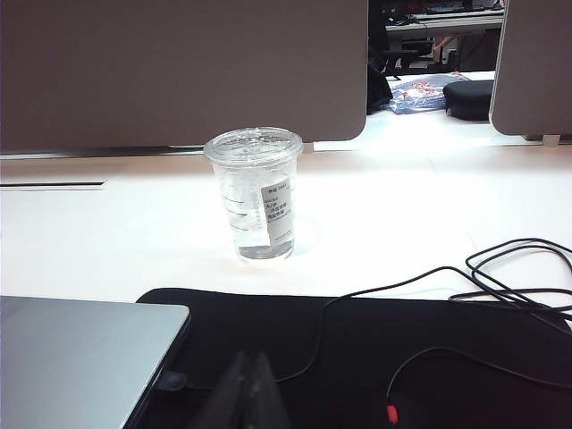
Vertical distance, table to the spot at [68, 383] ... 3 centimeters
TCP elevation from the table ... 17 centimeters
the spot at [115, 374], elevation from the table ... 3 centimeters
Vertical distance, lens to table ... 25 centimeters
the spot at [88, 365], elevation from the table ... 3 centimeters
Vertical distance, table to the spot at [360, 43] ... 17 centimeters
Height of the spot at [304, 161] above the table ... 0 centimeters
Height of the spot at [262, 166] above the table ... 12 centimeters
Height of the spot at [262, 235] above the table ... 4 centimeters
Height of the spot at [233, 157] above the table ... 12 centimeters
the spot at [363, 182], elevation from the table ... 0 centimeters
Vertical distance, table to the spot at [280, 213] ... 6 centimeters
